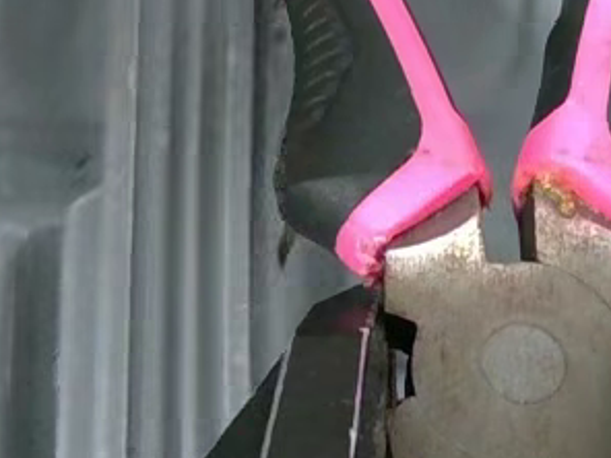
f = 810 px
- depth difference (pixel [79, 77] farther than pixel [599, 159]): 4 cm.
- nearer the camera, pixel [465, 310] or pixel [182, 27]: Pixel [465, 310].
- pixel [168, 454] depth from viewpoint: 11 cm.
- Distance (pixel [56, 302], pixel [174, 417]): 2 cm.
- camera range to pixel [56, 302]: 12 cm.
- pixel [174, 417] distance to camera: 11 cm.
